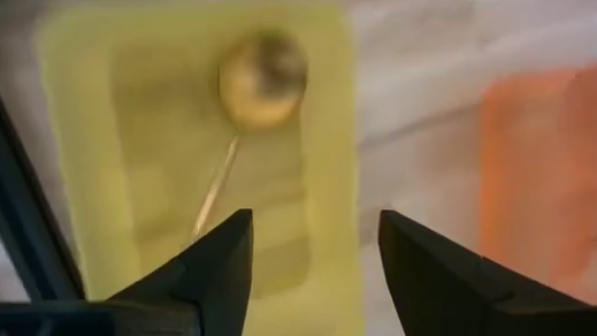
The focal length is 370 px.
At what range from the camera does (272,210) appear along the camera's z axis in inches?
9.49

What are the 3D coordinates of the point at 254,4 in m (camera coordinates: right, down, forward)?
(-0.025, -0.094, 0.211)

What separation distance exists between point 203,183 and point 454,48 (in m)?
0.185

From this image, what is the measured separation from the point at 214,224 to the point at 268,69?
101 mm

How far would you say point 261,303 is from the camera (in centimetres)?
25.3

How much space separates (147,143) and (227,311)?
16.4cm

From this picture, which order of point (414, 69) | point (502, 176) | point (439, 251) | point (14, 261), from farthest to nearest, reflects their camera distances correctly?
1. point (502, 176)
2. point (414, 69)
3. point (14, 261)
4. point (439, 251)

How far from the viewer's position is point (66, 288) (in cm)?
20.7

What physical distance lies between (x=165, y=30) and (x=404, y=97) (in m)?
0.153

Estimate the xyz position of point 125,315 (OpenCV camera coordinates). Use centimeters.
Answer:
(-1.6, 1.4, 3.5)

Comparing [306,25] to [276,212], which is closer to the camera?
[306,25]

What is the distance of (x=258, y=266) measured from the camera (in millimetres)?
247

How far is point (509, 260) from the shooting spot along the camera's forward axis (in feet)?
0.974

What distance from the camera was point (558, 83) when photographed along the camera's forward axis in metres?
0.273

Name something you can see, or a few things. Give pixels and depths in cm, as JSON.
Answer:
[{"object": "yellow bin", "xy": [74, 122], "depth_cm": 20.1}]

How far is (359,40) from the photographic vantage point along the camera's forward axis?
231 mm

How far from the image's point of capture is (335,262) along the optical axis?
0.260 metres

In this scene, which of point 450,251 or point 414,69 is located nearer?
point 450,251
